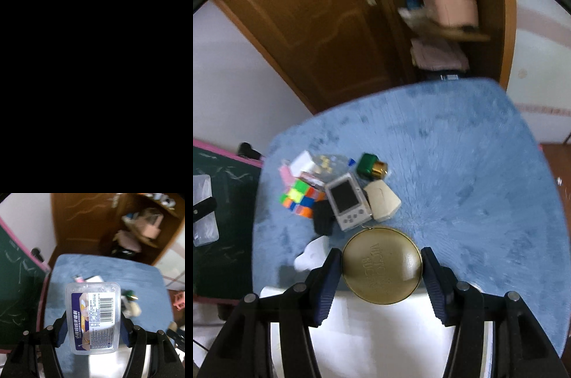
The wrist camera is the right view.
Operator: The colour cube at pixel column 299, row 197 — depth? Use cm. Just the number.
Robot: 27.1
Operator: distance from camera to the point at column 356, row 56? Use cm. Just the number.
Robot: 95.7
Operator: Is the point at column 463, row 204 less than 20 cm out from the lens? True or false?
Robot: False.
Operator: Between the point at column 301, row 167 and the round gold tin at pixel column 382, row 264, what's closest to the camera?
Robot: round gold tin at pixel column 382, row 264
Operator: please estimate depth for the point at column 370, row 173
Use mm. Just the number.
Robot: 278
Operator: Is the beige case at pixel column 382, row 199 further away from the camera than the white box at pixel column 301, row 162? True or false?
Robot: False.
